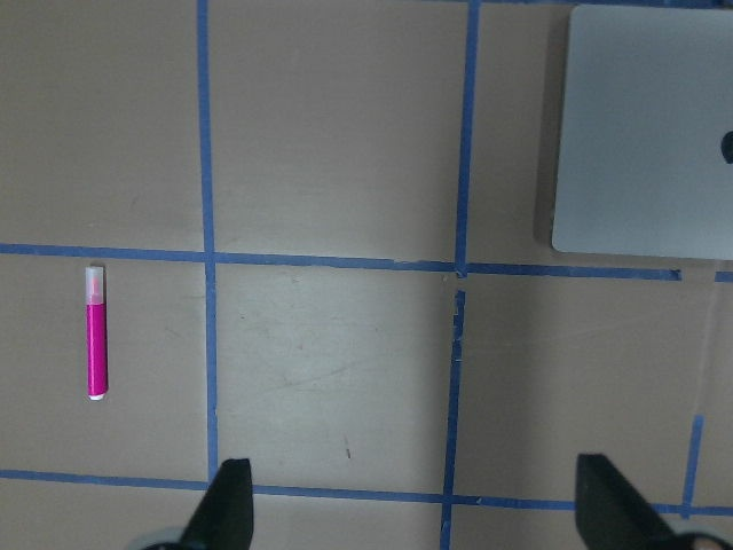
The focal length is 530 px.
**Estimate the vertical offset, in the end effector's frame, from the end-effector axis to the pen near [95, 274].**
up 0.020 meters

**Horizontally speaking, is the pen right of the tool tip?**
no

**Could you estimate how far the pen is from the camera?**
0.510 meters

